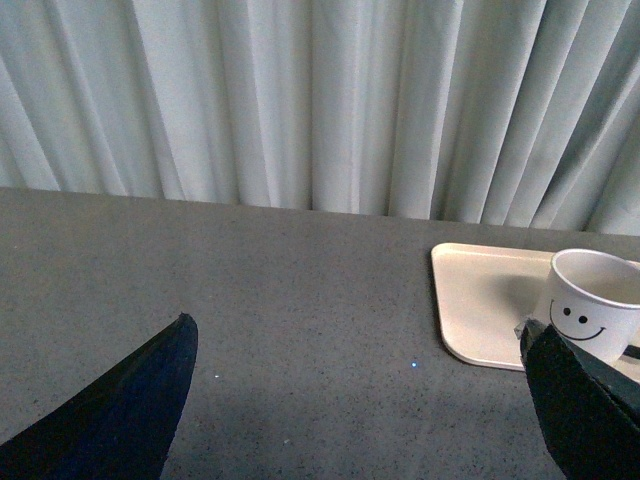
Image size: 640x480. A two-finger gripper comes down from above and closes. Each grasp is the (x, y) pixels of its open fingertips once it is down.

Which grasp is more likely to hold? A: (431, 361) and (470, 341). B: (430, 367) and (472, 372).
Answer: A

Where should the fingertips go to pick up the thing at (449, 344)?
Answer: [[442, 358], [463, 347]]

